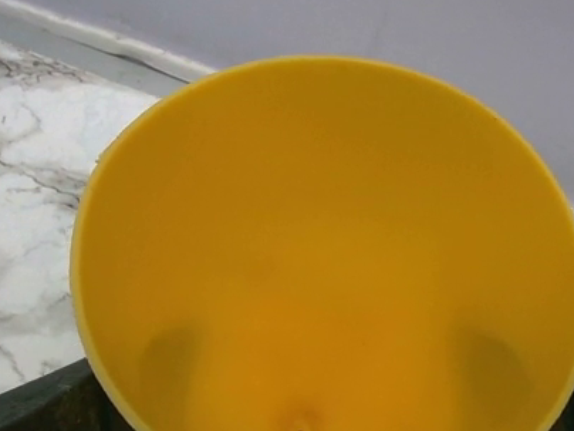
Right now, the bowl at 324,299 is 0.7 cm from the gripper tips.
